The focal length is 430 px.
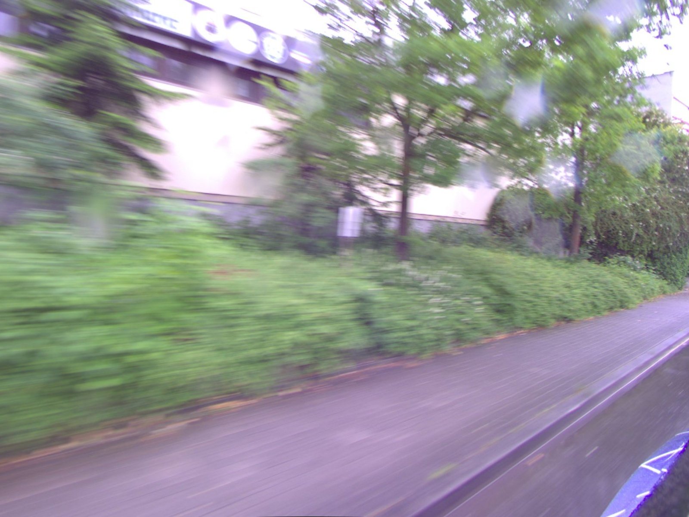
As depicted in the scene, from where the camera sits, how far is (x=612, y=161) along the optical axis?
1573 centimetres

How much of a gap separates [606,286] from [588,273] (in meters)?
0.50

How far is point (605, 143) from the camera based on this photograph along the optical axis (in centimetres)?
1248

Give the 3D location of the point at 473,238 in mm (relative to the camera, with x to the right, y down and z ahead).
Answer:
(3894, -598, 13340)

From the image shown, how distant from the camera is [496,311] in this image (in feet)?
26.0

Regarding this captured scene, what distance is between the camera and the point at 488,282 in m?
7.93

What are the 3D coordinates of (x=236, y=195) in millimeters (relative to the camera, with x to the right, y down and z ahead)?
(-2647, -1478, 10279)

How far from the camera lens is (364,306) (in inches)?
208

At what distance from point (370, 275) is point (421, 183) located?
6.45 feet

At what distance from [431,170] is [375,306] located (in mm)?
2355

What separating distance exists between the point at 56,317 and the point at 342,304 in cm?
279

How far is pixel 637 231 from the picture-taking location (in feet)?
60.6

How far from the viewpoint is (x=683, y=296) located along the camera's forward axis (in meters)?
16.1

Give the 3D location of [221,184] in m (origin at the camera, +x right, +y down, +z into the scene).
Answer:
(-2.94, -1.71, 10.02)

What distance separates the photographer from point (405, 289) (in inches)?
256

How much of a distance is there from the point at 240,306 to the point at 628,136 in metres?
13.1

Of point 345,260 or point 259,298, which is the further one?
point 345,260

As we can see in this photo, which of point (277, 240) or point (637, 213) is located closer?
point (277, 240)

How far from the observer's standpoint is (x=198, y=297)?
4.12 m

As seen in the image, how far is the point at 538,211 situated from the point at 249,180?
1218 centimetres

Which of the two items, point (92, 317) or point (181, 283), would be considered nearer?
point (92, 317)

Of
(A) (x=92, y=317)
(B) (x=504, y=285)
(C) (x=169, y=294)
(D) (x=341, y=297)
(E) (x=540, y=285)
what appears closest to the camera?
(A) (x=92, y=317)

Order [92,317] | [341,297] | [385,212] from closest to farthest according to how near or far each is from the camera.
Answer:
[92,317] < [341,297] < [385,212]
